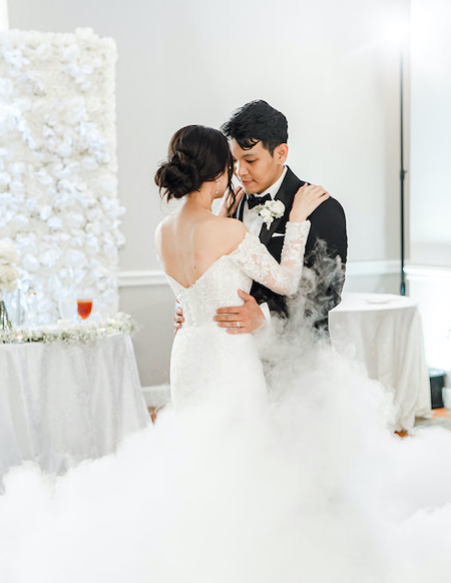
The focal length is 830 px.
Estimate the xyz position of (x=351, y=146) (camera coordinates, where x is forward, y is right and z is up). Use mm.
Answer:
(6301, 952, 1092)

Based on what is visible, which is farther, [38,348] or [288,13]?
[288,13]

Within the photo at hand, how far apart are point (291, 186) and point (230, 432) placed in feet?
2.48

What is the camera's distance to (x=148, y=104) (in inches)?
220

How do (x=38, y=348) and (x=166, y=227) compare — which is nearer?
(x=166, y=227)

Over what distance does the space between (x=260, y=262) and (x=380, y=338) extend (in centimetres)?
270

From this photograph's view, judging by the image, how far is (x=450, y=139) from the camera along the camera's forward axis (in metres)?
5.73

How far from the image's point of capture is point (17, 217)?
16.4 feet

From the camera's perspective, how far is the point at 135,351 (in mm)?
5624

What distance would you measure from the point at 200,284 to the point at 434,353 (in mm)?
3862

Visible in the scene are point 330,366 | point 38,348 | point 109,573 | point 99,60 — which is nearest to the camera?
point 109,573

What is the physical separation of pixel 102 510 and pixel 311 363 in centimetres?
77

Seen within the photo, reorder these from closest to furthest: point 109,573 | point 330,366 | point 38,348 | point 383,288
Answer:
point 109,573 < point 330,366 < point 38,348 < point 383,288

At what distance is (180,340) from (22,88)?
3.04 metres

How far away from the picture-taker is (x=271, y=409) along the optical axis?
2.52 meters

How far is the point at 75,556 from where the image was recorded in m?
2.21

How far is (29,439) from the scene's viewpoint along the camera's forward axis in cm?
396

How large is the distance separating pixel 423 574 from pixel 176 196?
1278mm

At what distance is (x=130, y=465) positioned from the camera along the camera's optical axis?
2593mm

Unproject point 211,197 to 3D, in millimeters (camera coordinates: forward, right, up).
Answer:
(2393, -38, 268)

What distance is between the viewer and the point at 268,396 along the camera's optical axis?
2510 millimetres

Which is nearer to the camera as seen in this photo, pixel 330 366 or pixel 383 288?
pixel 330 366

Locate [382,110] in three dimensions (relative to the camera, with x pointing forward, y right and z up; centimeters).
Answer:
(639, 120, 138)
